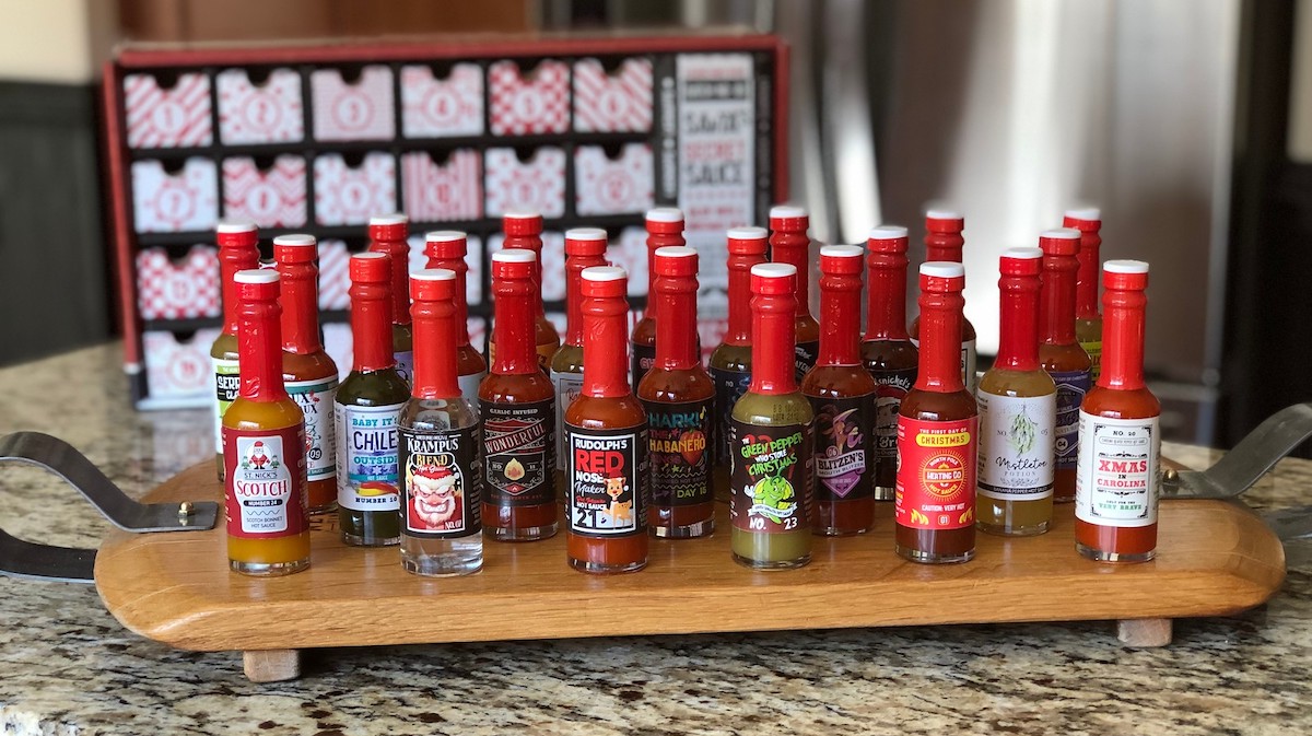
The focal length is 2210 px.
<question>What is the distance between the camera and the bottle neck at (887, 296)? (in cm) Return JSON.</question>
<answer>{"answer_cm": 93.3}</answer>
<question>Along the viewing direction, how far away is the mini hot sauce bottle at (438, 442)? (in cm) Return JSON.</question>
<answer>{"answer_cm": 84.9}</answer>
<question>depth of the wooden serving board
(in cm) Return JSON.</question>
<answer>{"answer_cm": 84.4}</answer>
